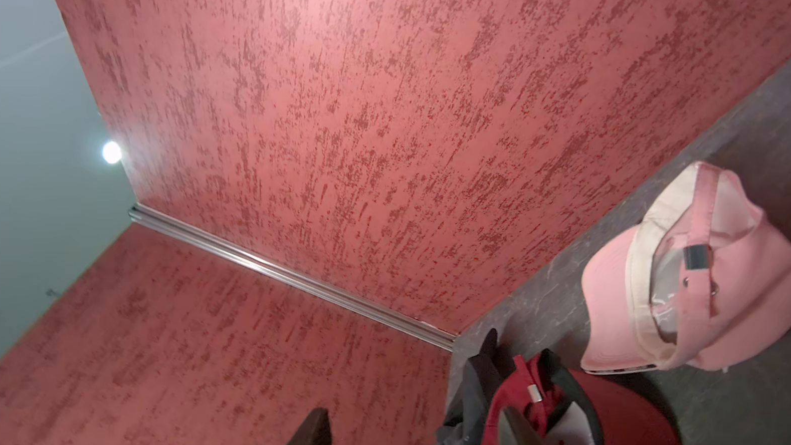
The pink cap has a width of 20.6 cm.
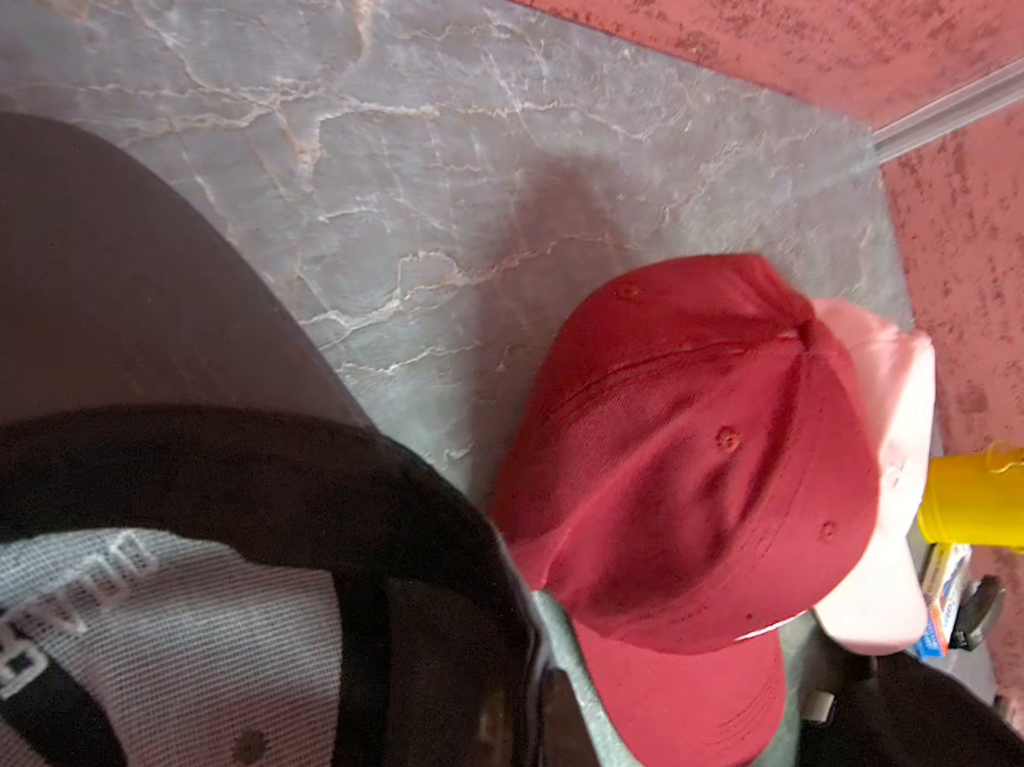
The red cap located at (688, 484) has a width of 13.4 cm.
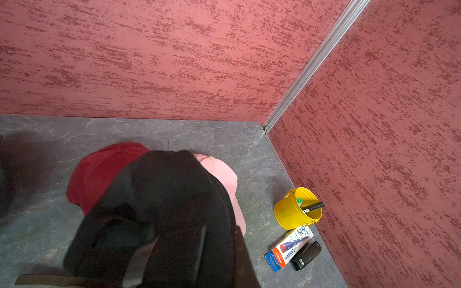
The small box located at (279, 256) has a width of 5.3 cm.
